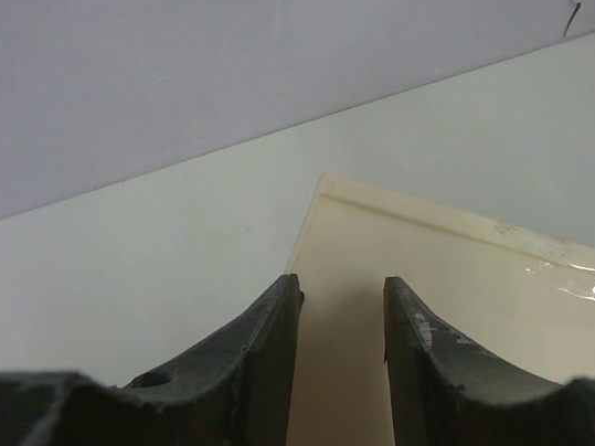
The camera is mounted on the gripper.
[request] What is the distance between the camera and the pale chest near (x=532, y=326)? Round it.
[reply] 0.14 metres
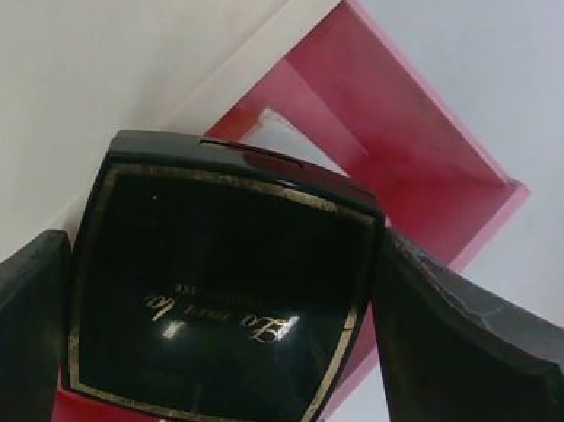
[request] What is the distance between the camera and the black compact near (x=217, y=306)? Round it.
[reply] 0.13 metres
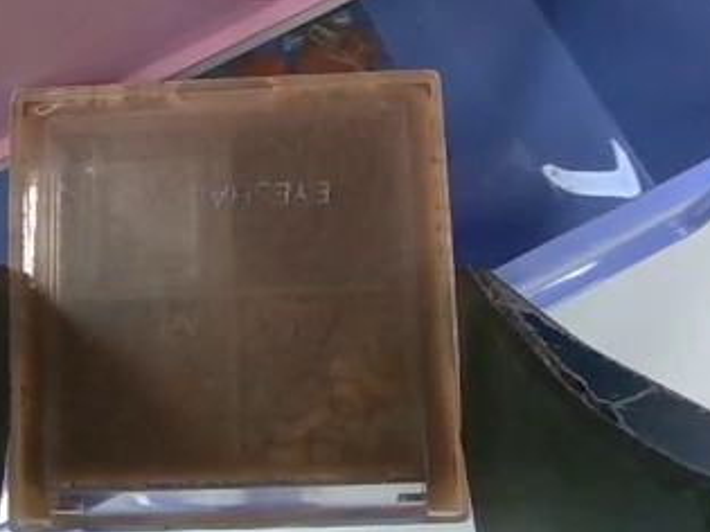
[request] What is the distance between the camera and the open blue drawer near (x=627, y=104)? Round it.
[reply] 0.23 metres
